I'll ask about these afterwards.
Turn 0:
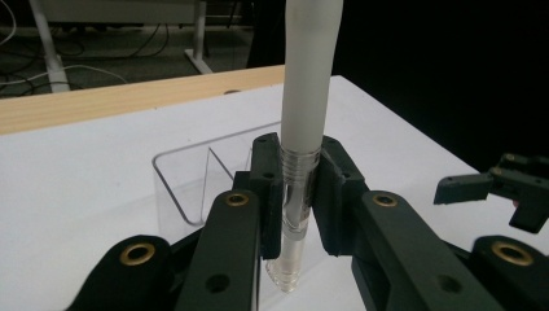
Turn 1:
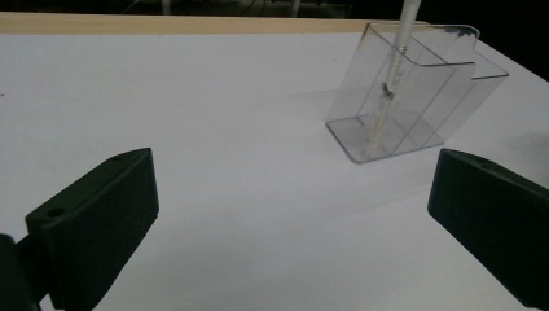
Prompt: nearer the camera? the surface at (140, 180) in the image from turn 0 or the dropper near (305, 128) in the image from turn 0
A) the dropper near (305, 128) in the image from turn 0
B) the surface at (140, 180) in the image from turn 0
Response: A)

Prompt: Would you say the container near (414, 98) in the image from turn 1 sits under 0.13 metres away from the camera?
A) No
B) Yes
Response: A)

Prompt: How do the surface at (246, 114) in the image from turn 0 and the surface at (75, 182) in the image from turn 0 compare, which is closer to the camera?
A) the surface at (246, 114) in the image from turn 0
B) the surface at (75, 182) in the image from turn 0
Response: B)

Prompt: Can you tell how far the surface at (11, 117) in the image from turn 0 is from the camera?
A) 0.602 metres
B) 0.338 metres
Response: B)

